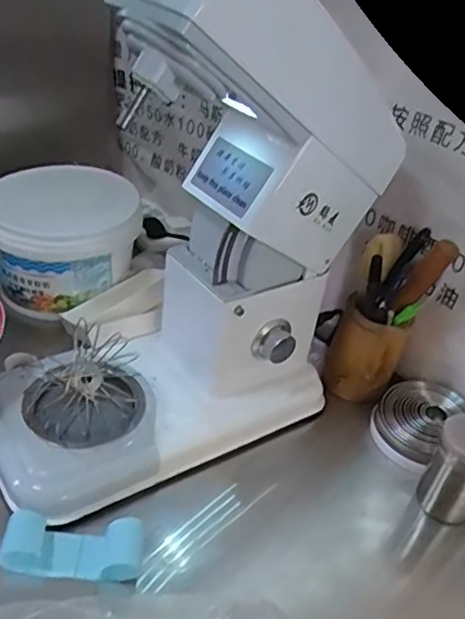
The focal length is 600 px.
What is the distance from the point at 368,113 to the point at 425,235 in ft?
0.580

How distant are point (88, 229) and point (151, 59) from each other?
1.208ft

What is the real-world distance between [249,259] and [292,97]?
0.173m

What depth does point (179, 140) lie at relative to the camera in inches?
40.77

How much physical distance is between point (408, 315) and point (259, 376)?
0.653 ft

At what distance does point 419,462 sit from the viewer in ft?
2.457

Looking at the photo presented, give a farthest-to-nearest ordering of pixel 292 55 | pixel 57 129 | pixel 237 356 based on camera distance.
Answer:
pixel 57 129, pixel 237 356, pixel 292 55

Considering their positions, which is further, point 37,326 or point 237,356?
point 37,326

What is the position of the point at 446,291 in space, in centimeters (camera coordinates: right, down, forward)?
(26.6, -2.3, 75.8)

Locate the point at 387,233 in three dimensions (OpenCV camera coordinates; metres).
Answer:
(0.205, -0.101, 0.800)

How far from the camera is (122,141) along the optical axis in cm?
112.7

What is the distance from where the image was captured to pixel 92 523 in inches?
24.53

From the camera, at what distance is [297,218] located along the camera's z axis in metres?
0.638

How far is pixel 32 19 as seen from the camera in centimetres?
107.4

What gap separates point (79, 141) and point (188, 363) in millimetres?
562

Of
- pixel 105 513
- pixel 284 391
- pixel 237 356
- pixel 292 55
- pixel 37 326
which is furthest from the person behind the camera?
pixel 37 326

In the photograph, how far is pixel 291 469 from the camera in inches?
39.83

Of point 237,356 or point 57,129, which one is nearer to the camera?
point 237,356

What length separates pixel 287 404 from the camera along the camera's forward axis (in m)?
0.782

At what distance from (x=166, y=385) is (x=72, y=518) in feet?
0.656

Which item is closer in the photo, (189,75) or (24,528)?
(189,75)

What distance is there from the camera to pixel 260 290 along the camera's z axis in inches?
26.64

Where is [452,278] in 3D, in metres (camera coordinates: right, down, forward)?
(0.270, -0.038, 0.750)
